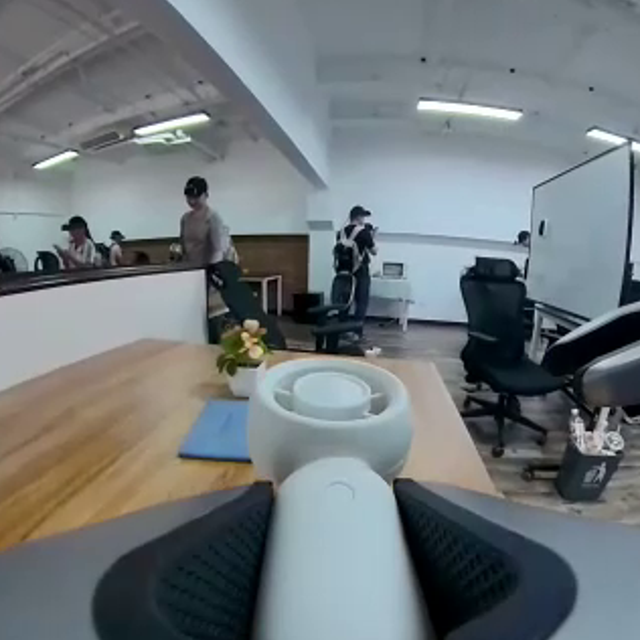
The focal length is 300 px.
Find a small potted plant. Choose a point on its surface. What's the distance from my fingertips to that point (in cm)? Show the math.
Where the fingertips would meet: pixel (353, 472), depth ~ 11.0 cm
Small potted plant: pixel (242, 355), depth ~ 58.2 cm
Forward = object depth - fingertip depth = 58.2 - 11.0 = 47.2 cm
Right of the fingertips ~ -18.4 cm
Down from the fingertips ~ -0.7 cm
Total distance = sqrt(forward**2 + right**2 + down**2) = sqrt(47.2**2 + (-18.4)**2 + (-0.7)**2) = 50.7 cm
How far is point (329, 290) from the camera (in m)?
4.785
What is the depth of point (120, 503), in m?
0.298
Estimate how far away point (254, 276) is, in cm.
483.2
